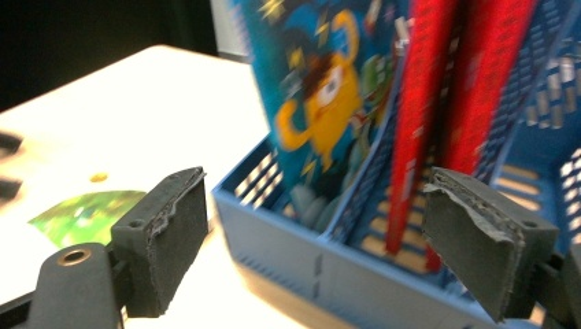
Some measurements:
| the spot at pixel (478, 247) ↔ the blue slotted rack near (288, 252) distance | 138 millimetres |
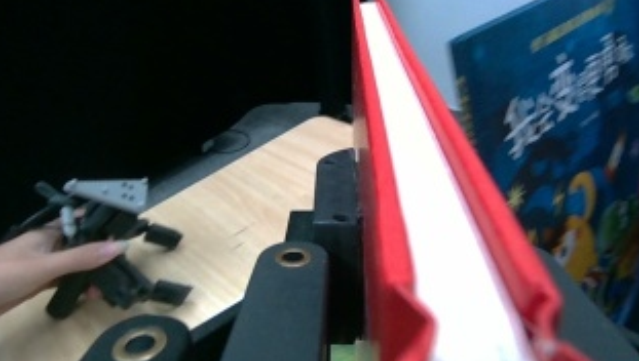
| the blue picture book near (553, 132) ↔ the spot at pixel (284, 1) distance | 1586 millimetres |
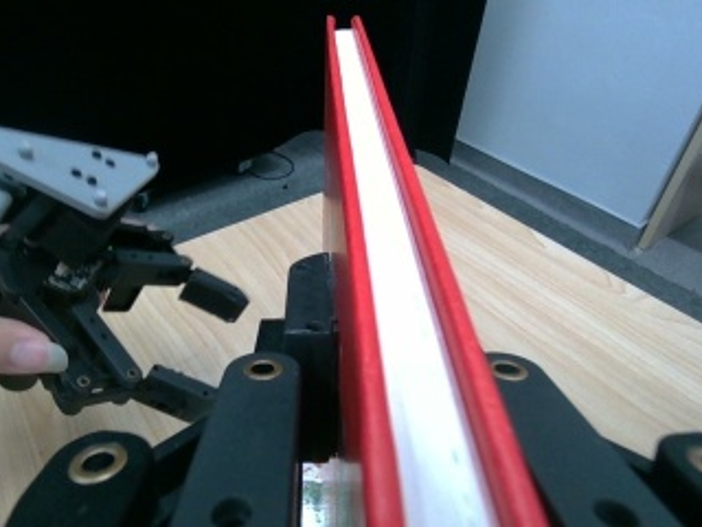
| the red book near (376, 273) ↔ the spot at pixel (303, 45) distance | 1613 millimetres |
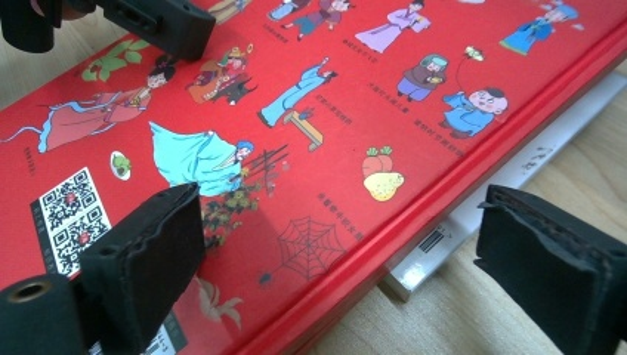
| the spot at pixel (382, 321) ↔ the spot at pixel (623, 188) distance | 108 millimetres |
